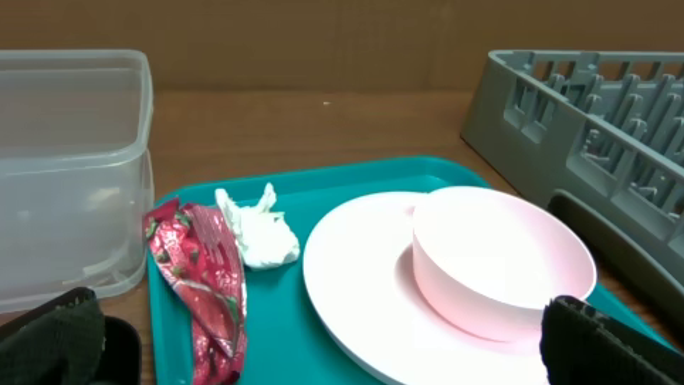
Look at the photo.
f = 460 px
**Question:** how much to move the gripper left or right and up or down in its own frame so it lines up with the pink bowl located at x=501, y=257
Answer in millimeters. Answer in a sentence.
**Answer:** To center the pink bowl located at x=501, y=257 on the tool axis, the gripper moves 138 millimeters to the right and 161 millimeters down.

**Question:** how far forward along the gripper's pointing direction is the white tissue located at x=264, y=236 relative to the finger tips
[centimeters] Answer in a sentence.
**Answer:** In the pointing direction, the distance still to close between the jaws and the white tissue located at x=264, y=236 is 19 centimeters.

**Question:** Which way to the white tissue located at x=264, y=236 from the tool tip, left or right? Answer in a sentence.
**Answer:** The side of the gripper that the white tissue located at x=264, y=236 is on is the left.

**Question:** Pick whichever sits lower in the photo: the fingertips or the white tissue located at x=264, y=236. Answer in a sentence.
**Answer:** The fingertips are lower in the photo.

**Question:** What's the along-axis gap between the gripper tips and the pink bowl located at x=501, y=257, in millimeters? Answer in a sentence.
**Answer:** Counting only the direction the gripper points, the pink bowl located at x=501, y=257 is ahead of the jaw tips by 216 millimeters.

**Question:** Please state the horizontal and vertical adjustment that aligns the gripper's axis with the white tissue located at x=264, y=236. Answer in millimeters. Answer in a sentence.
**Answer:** Aligning the claw with the white tissue located at x=264, y=236 in the gripper's frame takes 42 millimeters to the left and 124 millimeters down.

